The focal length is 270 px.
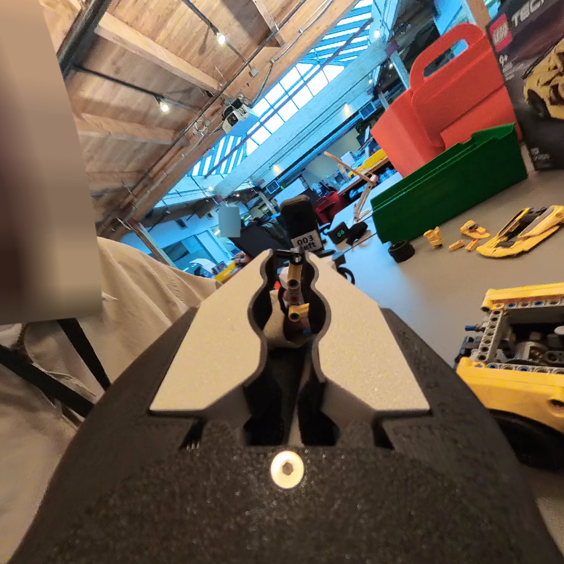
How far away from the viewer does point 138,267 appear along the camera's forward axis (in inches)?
17.30

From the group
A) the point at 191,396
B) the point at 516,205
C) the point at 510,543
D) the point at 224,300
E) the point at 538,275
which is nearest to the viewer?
the point at 510,543

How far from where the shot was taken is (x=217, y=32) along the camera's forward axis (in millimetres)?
3597

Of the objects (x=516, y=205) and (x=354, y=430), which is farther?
(x=516, y=205)

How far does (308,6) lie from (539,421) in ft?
19.495

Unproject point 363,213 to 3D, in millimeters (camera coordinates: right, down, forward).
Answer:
(365, -304, 1192)

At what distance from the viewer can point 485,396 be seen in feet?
0.515

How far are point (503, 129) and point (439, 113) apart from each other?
201 millimetres

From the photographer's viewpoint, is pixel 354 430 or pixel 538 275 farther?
pixel 538 275

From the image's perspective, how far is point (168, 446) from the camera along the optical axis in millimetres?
57

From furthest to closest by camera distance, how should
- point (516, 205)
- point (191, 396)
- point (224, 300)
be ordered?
point (516, 205) > point (224, 300) > point (191, 396)

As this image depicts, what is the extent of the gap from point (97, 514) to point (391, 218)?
0.615 metres

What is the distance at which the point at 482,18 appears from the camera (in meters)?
3.780

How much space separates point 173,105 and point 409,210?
523.3cm

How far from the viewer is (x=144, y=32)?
316.2 cm

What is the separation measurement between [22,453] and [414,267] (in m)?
0.546

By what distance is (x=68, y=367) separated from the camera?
30.4 cm

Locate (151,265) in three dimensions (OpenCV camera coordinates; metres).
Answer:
(-0.219, -0.028, 0.466)

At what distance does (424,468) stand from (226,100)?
5.950 meters

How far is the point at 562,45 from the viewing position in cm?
33.1

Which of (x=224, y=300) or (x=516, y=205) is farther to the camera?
(x=516, y=205)

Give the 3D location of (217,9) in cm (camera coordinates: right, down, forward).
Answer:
(-80.8, -344.0, 347.6)

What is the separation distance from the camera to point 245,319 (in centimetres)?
9.0
